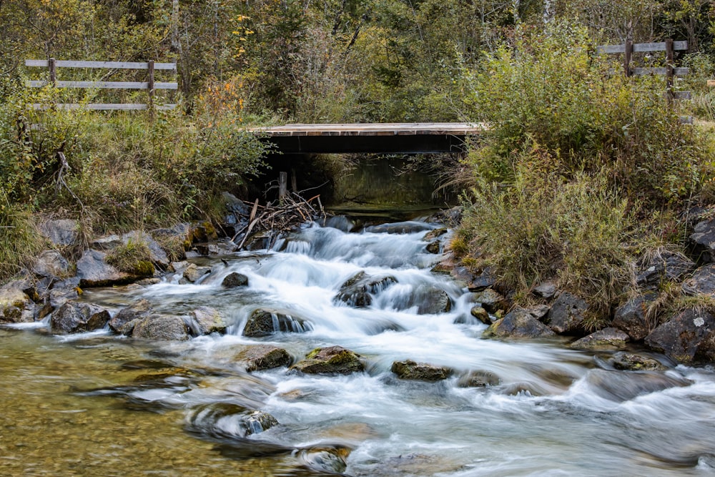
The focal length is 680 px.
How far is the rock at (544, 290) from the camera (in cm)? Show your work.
Endpoints: (531, 289), (558, 289)
Actual span: about 37.8 cm
Span in pixels = 558 - 531 = 27 px
Depth = focal length * actual span / span in pixels = 680 * 37.8 / 27 = 952.0 cm
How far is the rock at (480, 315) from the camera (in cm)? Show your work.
Endpoints: (471, 308), (492, 323)
Actual span: about 36.7 cm
Span in pixels = sqrt((492 - 471)^2 + (323 - 308)^2) = 26 px
Depth = focal length * actual span / span in pixels = 680 * 36.7 / 26 = 959.8 cm
